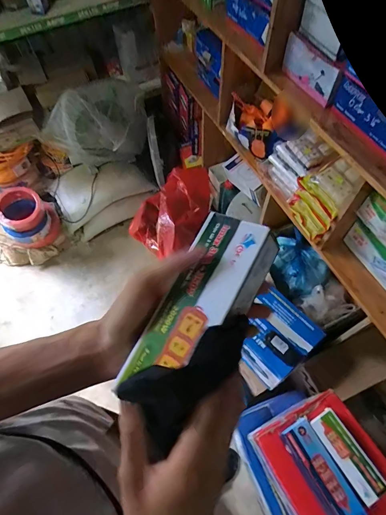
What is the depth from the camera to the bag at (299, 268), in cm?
116.2
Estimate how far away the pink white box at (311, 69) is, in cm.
76.9
